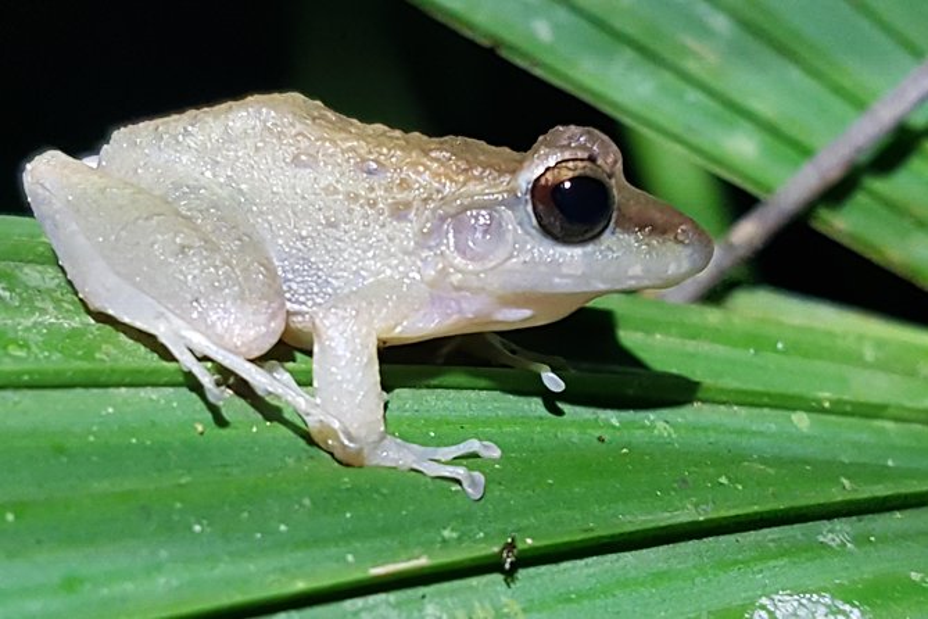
In camera coordinates, the frog @ [344, 249] has a depth of 0.084 m.
In camera coordinates, the spot at [280, 426] has a depth of 0.073 m.
In camera coordinates, the spot at [864, 142] has a depth of 0.104 m.
In camera coordinates, the spot at [824, 122] has a depth of 0.105 m.
In camera coordinates, the spot at [212, 465] has a depth of 0.069 m.
The estimated distance from the frog @ [344, 249] to the spot at [280, 426] is 0.014 m.
